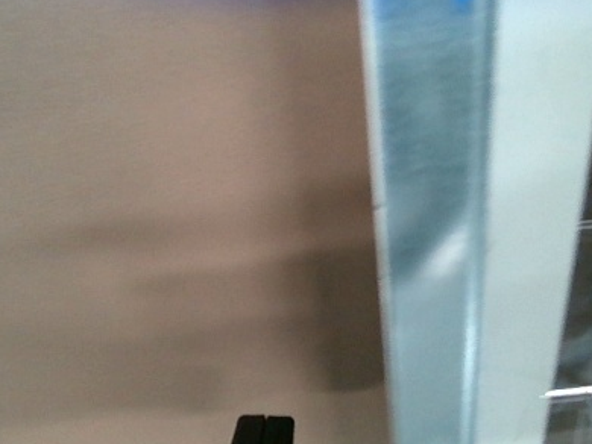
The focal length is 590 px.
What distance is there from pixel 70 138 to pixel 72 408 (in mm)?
93

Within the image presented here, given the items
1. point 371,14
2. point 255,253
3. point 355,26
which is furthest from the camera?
point 255,253

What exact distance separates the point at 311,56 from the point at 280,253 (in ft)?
0.174

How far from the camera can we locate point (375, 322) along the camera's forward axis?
171mm

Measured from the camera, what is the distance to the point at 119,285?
0.523 feet

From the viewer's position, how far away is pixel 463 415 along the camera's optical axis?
143mm

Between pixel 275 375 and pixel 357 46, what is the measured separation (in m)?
0.102

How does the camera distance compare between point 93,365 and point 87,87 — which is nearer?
point 87,87

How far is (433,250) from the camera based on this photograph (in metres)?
0.116

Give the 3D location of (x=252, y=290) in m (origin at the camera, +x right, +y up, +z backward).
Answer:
(-0.012, -0.019, -0.162)

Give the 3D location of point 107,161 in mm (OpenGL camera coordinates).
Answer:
(-45, 14, -140)

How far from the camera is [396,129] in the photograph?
4.03 inches

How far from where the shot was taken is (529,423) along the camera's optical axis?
0.485 ft

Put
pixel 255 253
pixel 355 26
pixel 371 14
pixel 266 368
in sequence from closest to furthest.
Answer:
1. pixel 371 14
2. pixel 355 26
3. pixel 255 253
4. pixel 266 368

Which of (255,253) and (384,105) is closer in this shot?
(384,105)

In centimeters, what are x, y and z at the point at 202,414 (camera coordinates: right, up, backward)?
(-3.0, -6.3, -18.8)

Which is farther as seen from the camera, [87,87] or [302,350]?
[302,350]

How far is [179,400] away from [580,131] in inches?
5.50

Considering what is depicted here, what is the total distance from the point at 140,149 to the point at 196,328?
5.7cm

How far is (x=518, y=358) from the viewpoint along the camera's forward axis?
0.442 ft

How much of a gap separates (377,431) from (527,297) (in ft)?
0.306

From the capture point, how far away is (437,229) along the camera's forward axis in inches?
4.48

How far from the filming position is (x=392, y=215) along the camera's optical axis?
0.112 meters
